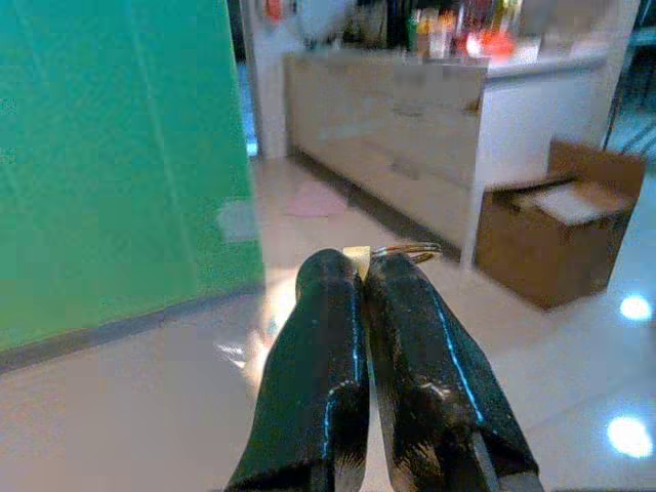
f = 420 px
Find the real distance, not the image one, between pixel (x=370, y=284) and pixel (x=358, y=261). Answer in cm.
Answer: ~1.1 centimeters
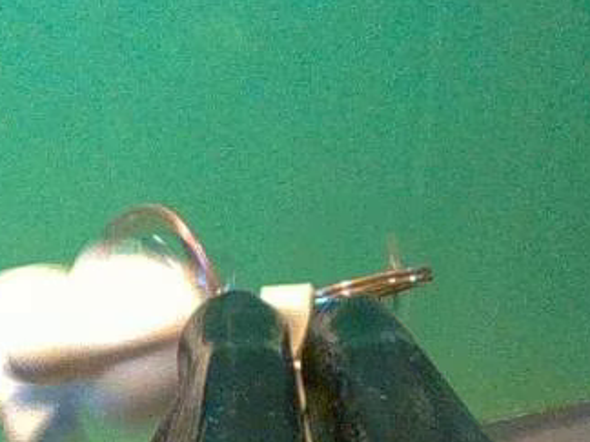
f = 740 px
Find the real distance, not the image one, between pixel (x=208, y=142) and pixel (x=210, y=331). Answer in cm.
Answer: ~17.6 centimeters
